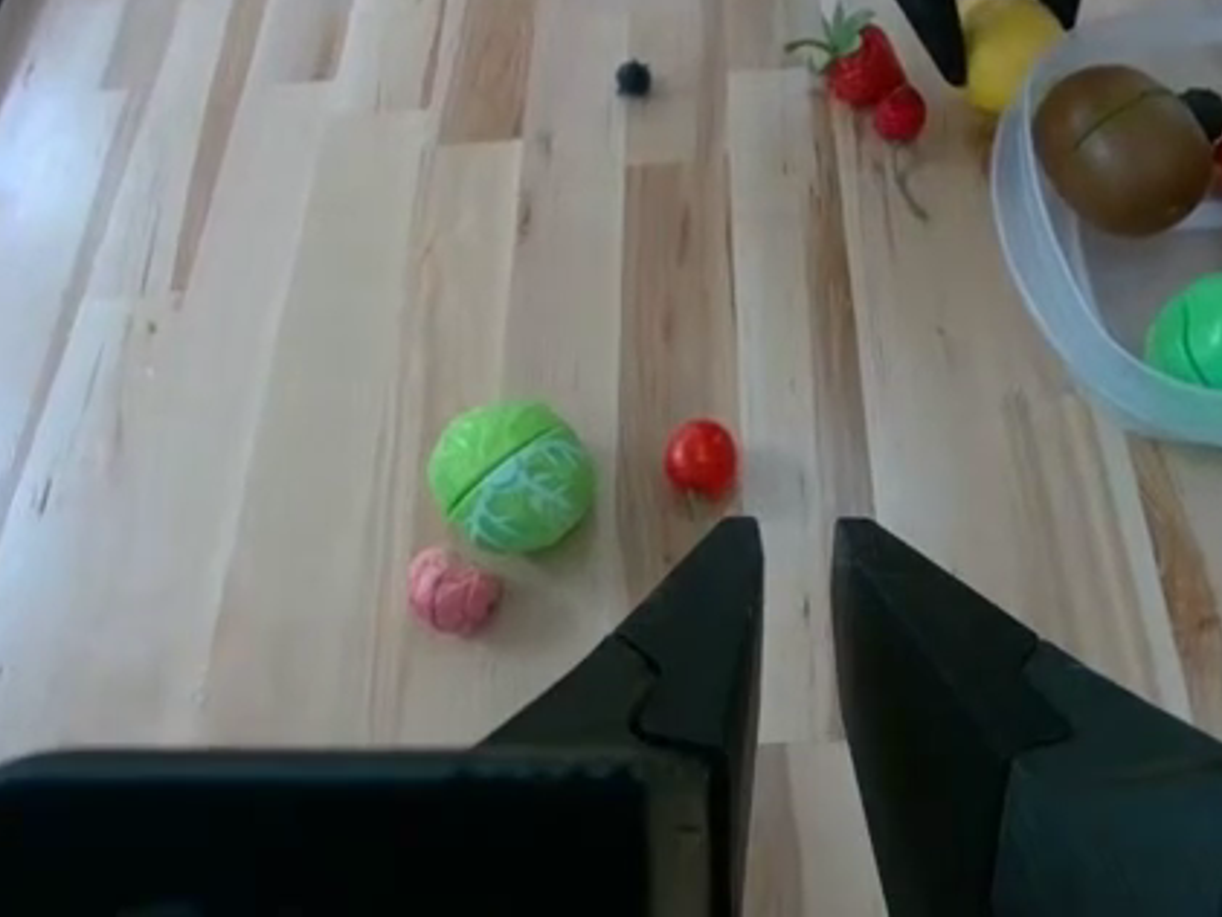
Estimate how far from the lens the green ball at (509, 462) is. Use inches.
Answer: 11.0 inches
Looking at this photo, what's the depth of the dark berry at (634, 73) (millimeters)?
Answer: 394 millimeters
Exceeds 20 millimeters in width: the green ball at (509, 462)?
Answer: yes
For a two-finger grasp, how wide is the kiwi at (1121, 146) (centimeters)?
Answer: 6.3 centimeters
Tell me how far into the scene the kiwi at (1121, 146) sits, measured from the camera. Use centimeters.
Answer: 31.4 centimeters
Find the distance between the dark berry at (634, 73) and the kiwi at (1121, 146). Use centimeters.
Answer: 19.6 centimeters
